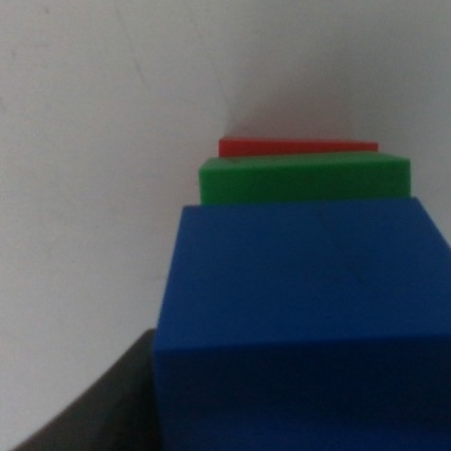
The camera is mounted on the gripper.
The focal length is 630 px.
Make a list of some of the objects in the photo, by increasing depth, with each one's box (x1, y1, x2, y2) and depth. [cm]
1. green block: [199, 152, 411, 205], 18.1 cm
2. red block: [219, 138, 379, 157], 23.5 cm

